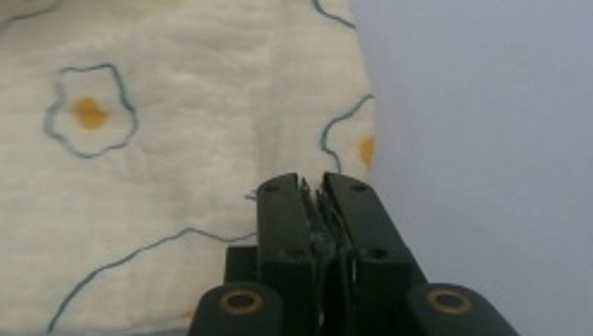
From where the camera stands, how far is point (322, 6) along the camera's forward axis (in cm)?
17.5

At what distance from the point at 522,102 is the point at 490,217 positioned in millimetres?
39

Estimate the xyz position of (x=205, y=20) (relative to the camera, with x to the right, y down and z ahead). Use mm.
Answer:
(-30, -49, 172)

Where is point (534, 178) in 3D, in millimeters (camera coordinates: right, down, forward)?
(63, 3, 142)

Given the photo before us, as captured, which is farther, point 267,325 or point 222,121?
point 222,121

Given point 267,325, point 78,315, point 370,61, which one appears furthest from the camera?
point 370,61

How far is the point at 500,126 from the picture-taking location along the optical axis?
0.150 meters

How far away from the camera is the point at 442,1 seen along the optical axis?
0.172m

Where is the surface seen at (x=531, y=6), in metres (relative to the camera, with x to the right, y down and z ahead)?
(0.074, -0.051, 0.171)

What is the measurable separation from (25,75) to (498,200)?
0.150 m

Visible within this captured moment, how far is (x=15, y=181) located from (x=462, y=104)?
0.133 m

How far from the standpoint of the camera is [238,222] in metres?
0.138

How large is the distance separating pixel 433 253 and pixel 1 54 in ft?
0.495

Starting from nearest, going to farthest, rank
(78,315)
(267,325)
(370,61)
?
1. (267,325)
2. (78,315)
3. (370,61)

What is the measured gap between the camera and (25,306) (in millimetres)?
126

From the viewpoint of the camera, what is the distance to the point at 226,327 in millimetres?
65

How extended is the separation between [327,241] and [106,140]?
3.82 inches

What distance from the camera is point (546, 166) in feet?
0.472

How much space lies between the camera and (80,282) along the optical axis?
130 mm

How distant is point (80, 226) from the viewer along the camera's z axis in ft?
0.469

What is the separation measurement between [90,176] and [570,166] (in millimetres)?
136

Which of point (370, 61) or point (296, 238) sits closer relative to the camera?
point (296, 238)

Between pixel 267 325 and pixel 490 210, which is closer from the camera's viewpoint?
pixel 267 325
